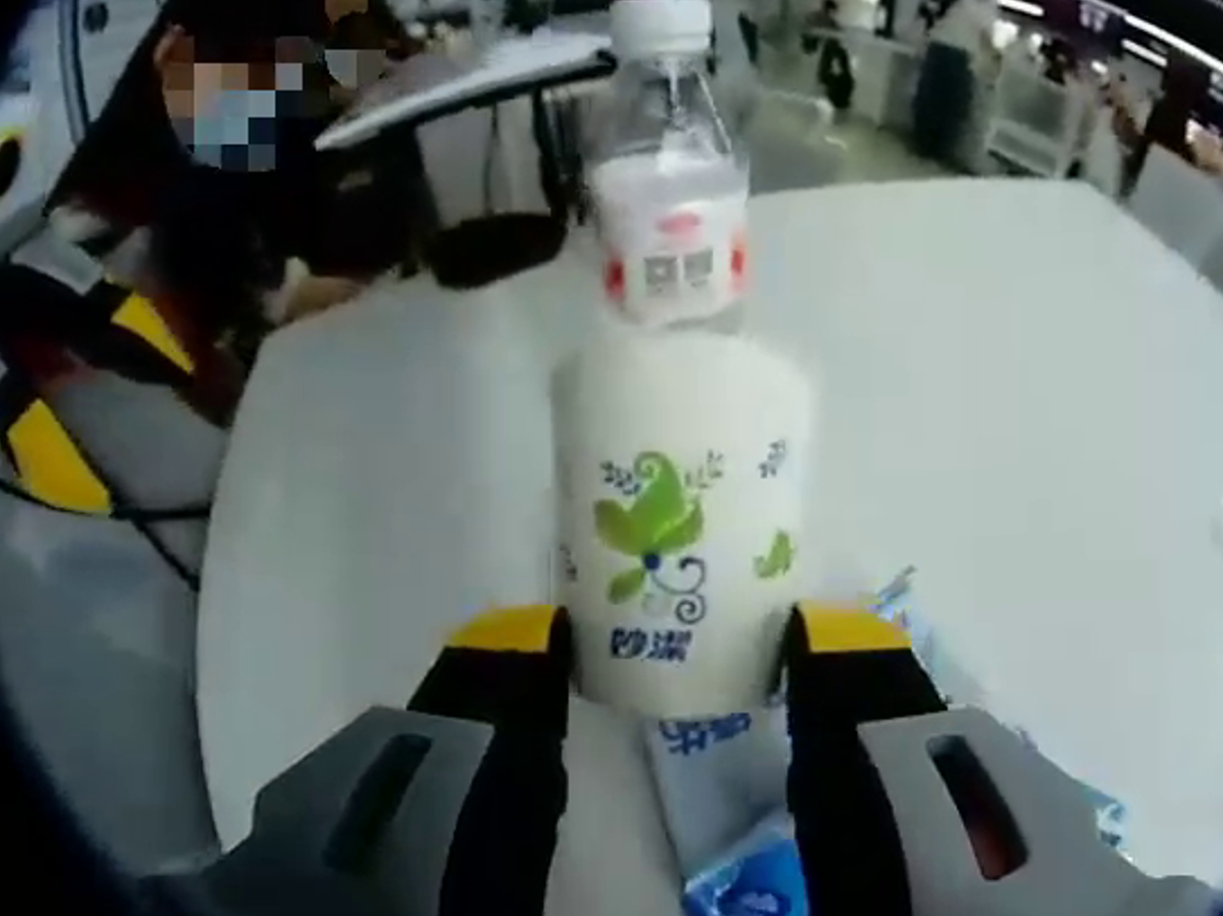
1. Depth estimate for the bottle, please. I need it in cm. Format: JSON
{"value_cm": 13.8}
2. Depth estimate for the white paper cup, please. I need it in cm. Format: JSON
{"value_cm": 9.5}
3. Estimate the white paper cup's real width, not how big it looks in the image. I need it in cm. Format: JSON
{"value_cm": 5.4}
